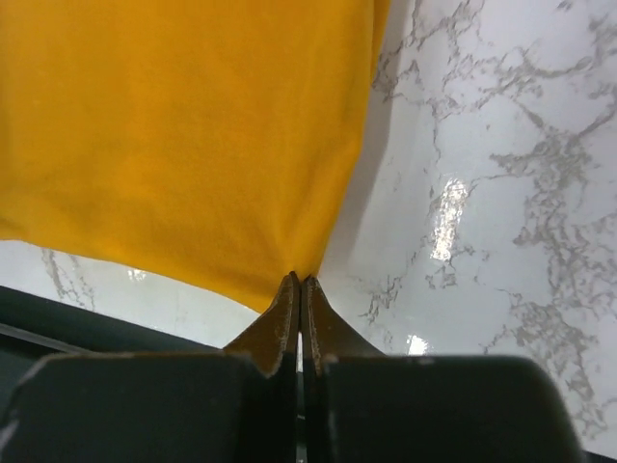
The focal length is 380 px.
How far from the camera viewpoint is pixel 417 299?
16.2cm

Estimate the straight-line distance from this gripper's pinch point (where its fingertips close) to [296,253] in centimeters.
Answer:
1.5

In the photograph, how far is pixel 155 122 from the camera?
165 millimetres

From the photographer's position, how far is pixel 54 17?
0.16 metres

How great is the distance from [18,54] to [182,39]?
82mm

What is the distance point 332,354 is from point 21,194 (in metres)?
0.19

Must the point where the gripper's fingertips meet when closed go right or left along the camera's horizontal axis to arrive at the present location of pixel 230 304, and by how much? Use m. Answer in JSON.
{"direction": "left", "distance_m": 0.035}

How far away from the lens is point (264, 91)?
0.502 ft

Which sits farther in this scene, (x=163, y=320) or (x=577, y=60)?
(x=163, y=320)

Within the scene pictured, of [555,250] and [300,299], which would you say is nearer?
[300,299]

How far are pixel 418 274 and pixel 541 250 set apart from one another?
0.157ft

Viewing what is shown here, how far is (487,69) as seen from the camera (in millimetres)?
140

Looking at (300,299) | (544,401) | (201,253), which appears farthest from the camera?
(201,253)

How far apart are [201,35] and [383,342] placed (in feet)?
0.50

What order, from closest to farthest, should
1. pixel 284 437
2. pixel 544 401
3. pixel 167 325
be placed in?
pixel 544 401, pixel 284 437, pixel 167 325

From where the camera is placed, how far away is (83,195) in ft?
0.59

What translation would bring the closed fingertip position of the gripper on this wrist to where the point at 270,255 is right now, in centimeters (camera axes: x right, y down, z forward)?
(-1.4, -1.1, 1.5)

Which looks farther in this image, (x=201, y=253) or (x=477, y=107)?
(x=201, y=253)

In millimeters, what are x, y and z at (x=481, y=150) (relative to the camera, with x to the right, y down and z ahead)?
(68, -32, 146)

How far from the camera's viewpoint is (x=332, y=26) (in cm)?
13.6

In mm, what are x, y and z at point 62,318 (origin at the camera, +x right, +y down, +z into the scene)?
(-139, 49, 212)

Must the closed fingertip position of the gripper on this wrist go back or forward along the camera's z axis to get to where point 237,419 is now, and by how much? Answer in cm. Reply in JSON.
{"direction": "back", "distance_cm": 11.5}

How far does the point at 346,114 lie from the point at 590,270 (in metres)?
0.11

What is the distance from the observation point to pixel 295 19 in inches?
5.66

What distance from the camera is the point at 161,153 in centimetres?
16.7

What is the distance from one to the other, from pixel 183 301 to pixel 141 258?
30 mm

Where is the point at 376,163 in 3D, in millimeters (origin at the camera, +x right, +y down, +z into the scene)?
(29, -28, 156)
